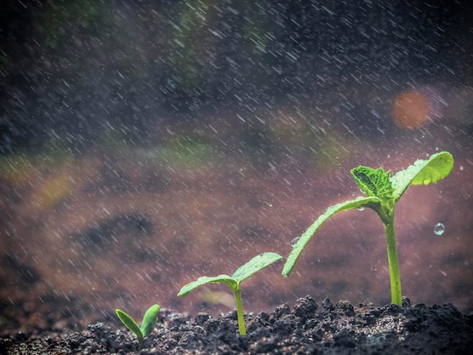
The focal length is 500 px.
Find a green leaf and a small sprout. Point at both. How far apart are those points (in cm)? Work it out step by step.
Green leaf: pixel (320, 221), depth ~ 20.2 cm
Small sprout: pixel (383, 206), depth ~ 22.2 cm
Offset across the image ~ 3.1 cm
Depth offset = 22.2 - 20.2 = 2.0 cm
Total distance = sqrt(offset across the image**2 + depth offset**2) = sqrt(3.1**2 + 2.0**2) = 3.7 cm
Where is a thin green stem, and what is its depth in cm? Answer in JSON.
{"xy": [393, 261], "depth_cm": 22.6}
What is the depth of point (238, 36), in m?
0.32
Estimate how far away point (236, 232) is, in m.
0.31
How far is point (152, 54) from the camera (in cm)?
33.4
